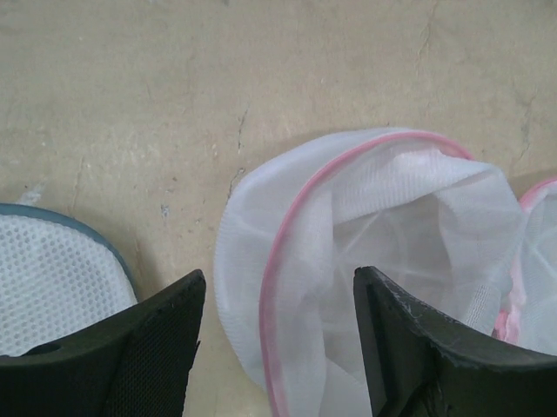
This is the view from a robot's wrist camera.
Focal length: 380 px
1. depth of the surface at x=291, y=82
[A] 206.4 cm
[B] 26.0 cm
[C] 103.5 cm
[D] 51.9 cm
B
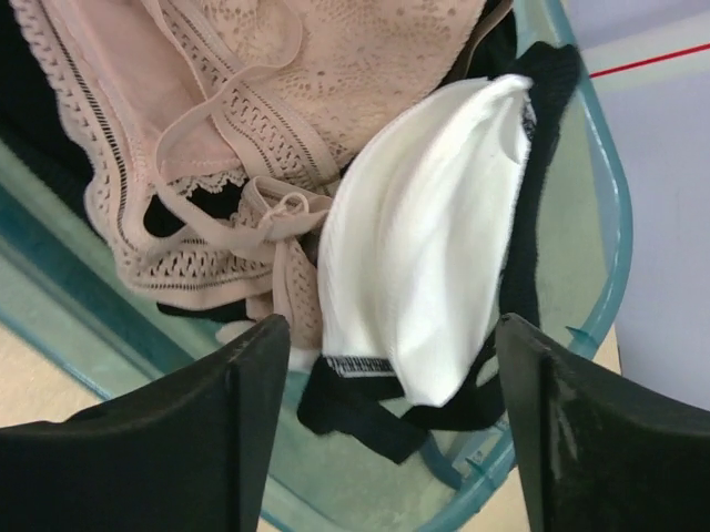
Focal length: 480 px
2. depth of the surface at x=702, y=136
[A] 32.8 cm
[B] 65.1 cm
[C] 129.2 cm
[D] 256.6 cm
A
